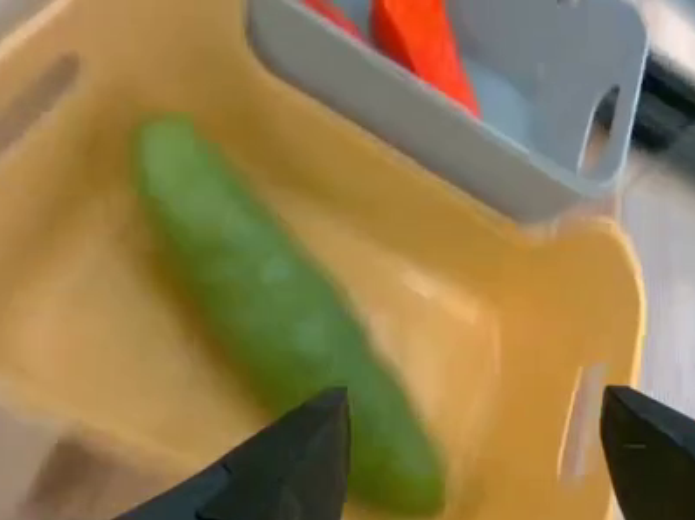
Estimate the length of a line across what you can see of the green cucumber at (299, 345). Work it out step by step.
True size ≈ 17.0 cm
Opposite edges: (140, 127), (425, 518)
Size in the image = √((425 − 140)² + (518 − 127)²) = 484 px
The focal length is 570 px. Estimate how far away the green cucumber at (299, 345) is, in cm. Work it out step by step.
Depth = focal length × true size / size in the image = 570 × 17.0 / 484 = 20.0 cm
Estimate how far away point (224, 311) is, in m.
0.191
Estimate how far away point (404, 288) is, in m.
0.253
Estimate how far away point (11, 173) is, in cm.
15.8
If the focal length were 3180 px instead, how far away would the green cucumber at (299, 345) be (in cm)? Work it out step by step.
Depth = focal length × true size / size in the image = 3180 × 17.0 / 484 = 111.7 cm
